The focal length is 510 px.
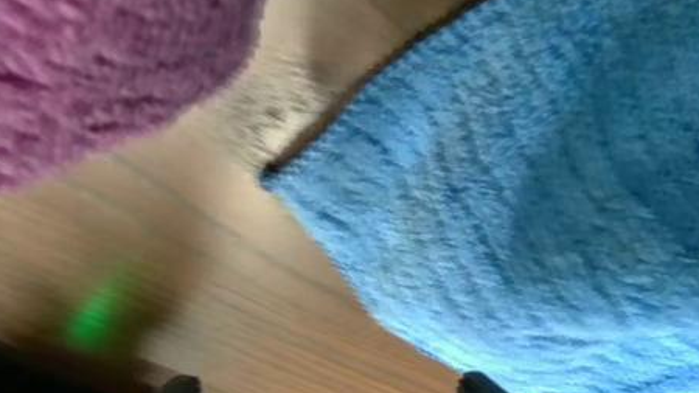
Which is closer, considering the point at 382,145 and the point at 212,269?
the point at 382,145

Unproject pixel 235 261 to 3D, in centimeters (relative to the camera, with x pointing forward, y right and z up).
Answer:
(15.5, -3.6, -2.0)

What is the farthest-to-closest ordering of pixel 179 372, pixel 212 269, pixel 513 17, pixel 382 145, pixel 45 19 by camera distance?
pixel 179 372 > pixel 212 269 > pixel 382 145 > pixel 513 17 > pixel 45 19

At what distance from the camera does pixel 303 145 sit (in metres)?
0.12

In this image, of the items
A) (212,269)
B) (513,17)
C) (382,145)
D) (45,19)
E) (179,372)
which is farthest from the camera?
(179,372)

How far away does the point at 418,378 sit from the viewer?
183 mm

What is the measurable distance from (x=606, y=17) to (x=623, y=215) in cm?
3.8

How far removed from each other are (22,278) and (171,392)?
12.8 cm

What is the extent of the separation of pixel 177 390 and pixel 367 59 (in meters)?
0.07

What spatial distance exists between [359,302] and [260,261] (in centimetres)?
3.4

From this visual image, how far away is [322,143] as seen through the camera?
0.398 feet

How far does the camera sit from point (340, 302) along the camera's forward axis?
6.36 inches

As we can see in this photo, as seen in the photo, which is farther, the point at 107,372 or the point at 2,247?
the point at 107,372

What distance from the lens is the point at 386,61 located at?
0.11m

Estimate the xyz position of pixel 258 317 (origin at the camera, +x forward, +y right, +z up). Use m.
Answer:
(0.171, -0.032, -0.042)

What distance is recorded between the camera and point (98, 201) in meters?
0.14

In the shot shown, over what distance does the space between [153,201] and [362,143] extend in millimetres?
65

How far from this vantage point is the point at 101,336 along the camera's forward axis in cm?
19.1

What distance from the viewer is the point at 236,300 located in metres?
0.17

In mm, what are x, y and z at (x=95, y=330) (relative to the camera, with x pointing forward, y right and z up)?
(189, -100, -52)

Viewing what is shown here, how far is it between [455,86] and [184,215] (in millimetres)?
84

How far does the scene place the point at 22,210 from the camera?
0.15m
